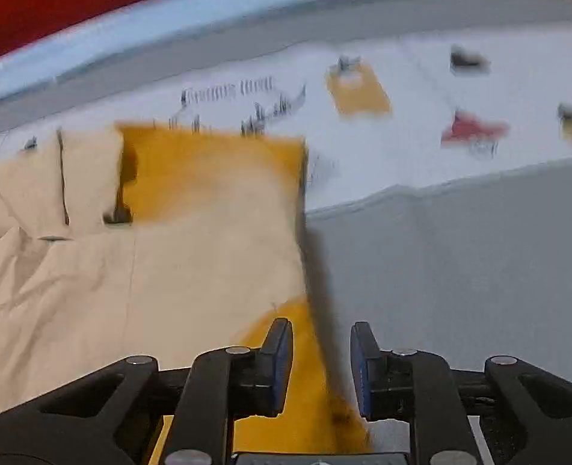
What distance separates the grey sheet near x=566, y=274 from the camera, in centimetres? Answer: Approximately 30 centimetres
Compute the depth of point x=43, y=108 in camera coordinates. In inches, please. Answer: Approximately 25 inches
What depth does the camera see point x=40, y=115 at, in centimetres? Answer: Approximately 62 centimetres
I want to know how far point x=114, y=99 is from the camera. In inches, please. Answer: Approximately 24 inches
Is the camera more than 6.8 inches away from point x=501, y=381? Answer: No
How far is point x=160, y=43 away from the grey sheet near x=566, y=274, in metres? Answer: Approximately 0.71 metres
